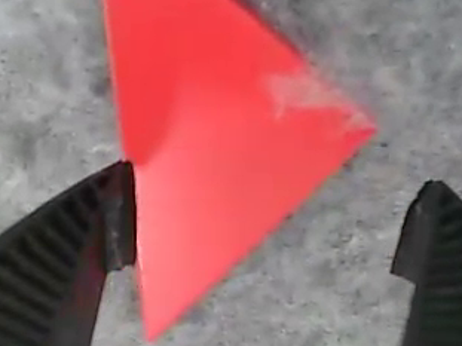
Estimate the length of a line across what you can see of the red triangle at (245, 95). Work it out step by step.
Real span ≈ 4.2 cm
Edges: (118, 112), (329, 85)
Apparent span = √((329 − 118)² + (112 − 85)²) = 213 px
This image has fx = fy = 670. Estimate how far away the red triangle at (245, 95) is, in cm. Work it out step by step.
Depth = focal length × real span ÷ apparent span = 670 × 4.2 ÷ 213 = 13.2 cm
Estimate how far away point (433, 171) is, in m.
0.138
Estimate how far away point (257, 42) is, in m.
0.129
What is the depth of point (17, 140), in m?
0.141
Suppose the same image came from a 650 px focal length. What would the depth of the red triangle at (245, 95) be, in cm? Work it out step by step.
Depth = focal length × real span ÷ apparent span = 650 × 4.2 ÷ 213 = 12.8 cm
